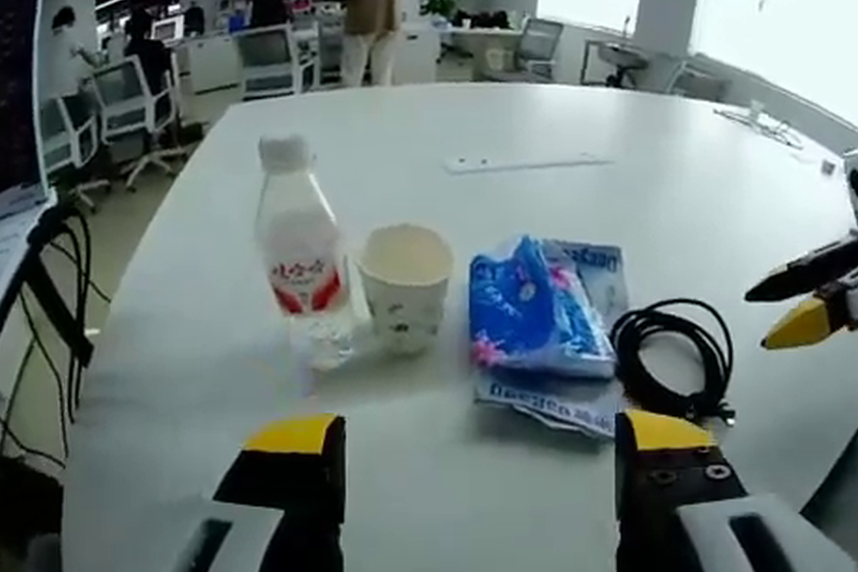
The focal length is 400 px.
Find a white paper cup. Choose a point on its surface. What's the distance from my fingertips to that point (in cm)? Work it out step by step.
Where the fingertips would meet: pixel (474, 397), depth ≈ 12.4 cm
White paper cup: pixel (404, 262), depth ≈ 28.5 cm
Ahead = object depth − fingertip depth = 28.5 − 12.4 = 16.1 cm
Right of the fingertips ≈ -5.4 cm
Down from the fingertips ≈ -3.8 cm
Distance = √(ahead² + right² + down²) = √(16.1² + (-5.4)² + (-3.8)²) = 17.4 cm
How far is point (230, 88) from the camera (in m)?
4.03
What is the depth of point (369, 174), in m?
0.54
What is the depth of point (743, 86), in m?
2.08
